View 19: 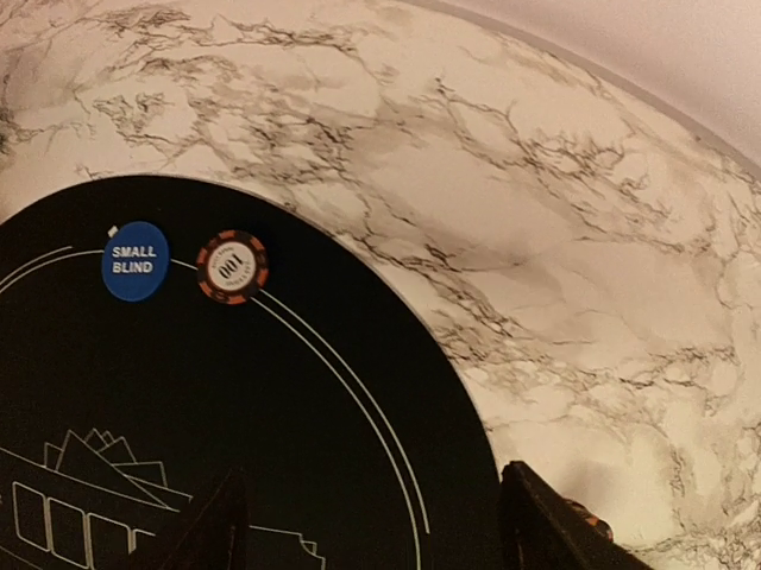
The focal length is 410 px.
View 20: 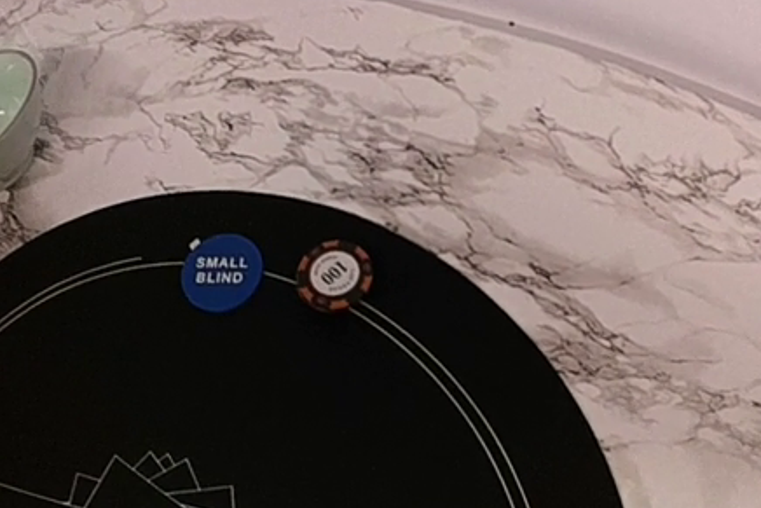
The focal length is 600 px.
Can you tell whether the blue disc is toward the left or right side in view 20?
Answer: left
